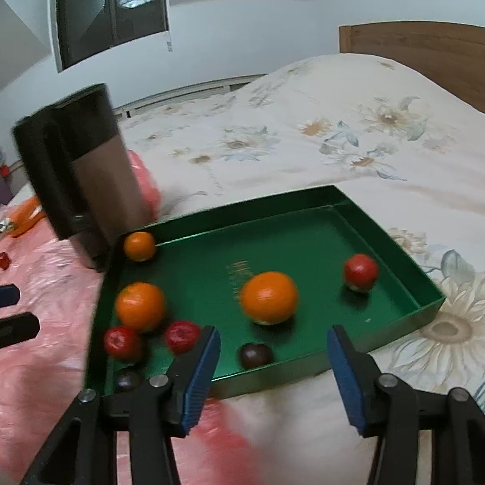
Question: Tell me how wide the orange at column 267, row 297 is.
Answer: approximately 1.8 in

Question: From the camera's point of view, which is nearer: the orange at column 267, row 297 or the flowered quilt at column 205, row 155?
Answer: the orange

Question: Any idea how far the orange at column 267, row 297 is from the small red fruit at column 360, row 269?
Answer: approximately 3.3 in

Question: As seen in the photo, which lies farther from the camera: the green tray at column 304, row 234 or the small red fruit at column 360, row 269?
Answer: the green tray

